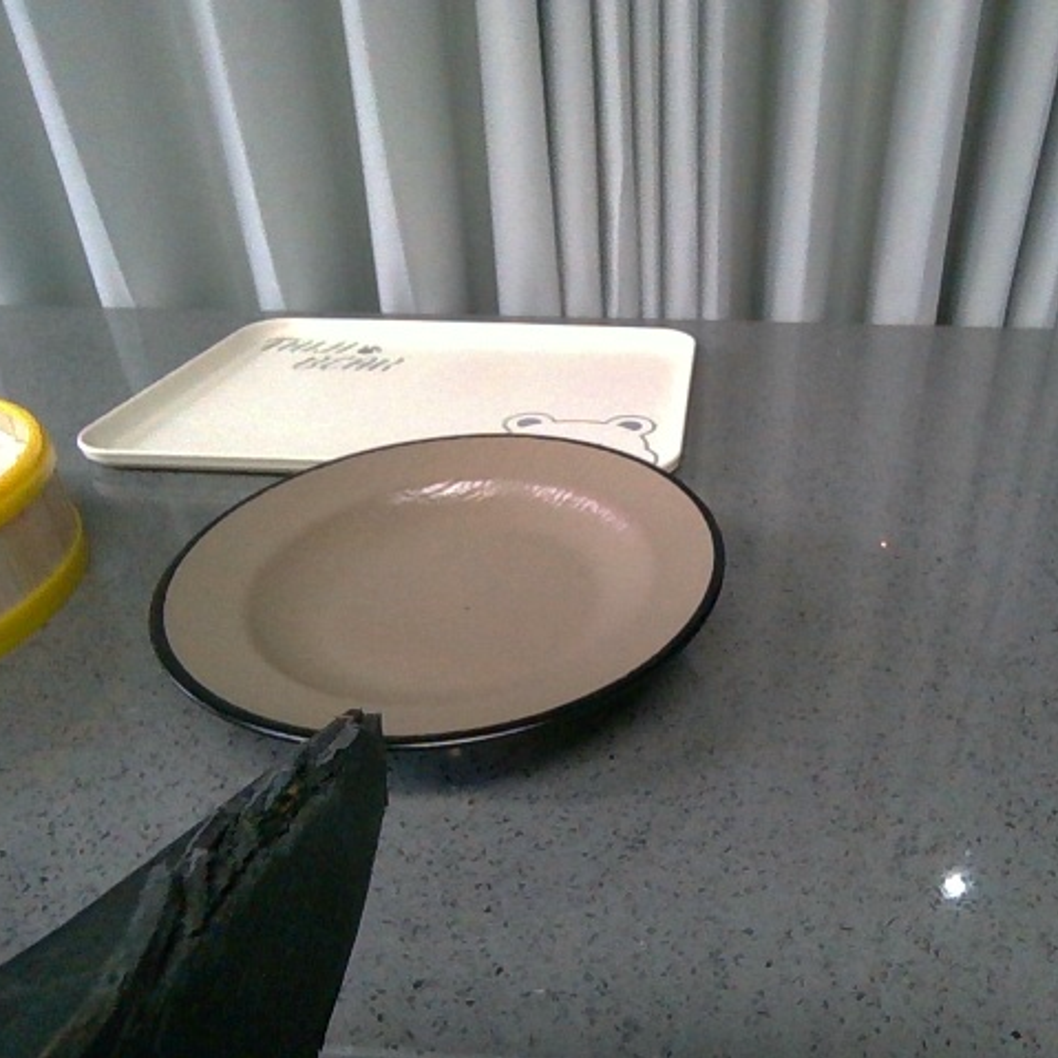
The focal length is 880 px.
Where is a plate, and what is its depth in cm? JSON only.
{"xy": [471, 586], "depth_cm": 38.5}
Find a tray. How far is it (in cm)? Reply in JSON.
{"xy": [294, 392], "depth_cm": 63.1}
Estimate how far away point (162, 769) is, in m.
0.320
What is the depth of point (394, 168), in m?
0.728
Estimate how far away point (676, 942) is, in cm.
25.8
